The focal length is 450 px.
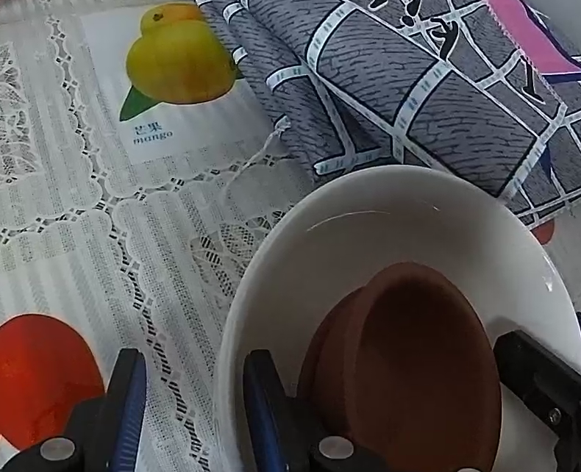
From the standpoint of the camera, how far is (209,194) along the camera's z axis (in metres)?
0.17

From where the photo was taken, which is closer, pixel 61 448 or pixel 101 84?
pixel 61 448

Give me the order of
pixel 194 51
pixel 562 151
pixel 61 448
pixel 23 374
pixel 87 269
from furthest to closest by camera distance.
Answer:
pixel 562 151 > pixel 194 51 > pixel 87 269 > pixel 23 374 > pixel 61 448

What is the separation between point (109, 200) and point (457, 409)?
0.14m

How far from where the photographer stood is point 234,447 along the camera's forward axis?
0.09m

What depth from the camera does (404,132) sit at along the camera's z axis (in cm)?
14.7

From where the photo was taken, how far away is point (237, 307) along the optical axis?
9.6 centimetres

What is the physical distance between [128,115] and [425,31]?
157mm

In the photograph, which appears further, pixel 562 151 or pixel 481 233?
pixel 562 151

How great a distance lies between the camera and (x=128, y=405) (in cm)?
9.0

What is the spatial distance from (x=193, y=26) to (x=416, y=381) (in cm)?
18.3

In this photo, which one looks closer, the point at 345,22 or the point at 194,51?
the point at 345,22

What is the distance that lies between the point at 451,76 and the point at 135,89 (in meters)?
0.13

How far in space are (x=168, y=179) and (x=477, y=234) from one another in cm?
11.4

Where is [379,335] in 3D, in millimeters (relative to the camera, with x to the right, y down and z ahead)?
(28, 30, 135)

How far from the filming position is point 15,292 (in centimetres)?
13.3

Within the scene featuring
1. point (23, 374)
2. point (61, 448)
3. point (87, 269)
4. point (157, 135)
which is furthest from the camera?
point (157, 135)

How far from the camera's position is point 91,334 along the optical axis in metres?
0.14

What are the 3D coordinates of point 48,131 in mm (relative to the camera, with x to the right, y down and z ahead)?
(-97, -44, 163)

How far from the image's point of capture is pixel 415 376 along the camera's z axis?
134mm

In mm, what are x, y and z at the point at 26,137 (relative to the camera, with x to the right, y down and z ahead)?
(-105, -41, 158)

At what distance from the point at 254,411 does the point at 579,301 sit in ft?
0.70

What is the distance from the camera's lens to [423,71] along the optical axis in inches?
5.61
